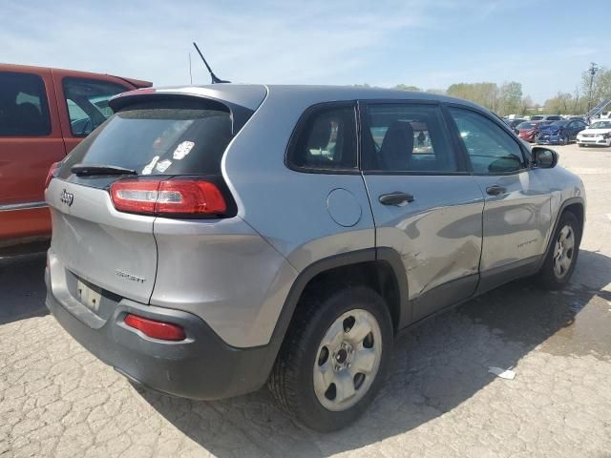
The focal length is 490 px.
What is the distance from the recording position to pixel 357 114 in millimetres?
2721

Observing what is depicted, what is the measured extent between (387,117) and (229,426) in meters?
1.95

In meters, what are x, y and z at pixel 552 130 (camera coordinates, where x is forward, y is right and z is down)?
(31.81, 16.05, -6.42)

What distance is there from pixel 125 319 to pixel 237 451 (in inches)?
34.1

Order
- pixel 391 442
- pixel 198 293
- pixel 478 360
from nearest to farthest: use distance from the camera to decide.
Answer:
pixel 198 293
pixel 391 442
pixel 478 360

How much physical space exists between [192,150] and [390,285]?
1363mm

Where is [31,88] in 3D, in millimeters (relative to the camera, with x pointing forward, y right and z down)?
(4281, -2402, -1232)

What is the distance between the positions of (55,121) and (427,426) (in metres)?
3.87

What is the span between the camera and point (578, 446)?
8.04 feet

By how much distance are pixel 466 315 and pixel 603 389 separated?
4.07ft

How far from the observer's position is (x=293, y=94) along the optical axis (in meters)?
2.46

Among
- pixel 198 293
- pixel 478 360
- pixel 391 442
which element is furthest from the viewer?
pixel 478 360

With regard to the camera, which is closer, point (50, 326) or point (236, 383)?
point (236, 383)

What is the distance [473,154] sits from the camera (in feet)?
11.2

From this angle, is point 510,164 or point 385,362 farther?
point 510,164

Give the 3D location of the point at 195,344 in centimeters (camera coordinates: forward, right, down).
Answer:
(197, -44, 47)

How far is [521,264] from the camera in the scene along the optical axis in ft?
12.7

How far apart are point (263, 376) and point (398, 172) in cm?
136

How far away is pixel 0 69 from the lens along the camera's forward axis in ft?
13.7

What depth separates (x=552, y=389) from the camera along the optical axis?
2963 mm

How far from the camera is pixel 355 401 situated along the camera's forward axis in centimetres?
262

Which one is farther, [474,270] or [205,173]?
[474,270]

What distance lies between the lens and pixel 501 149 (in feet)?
12.4
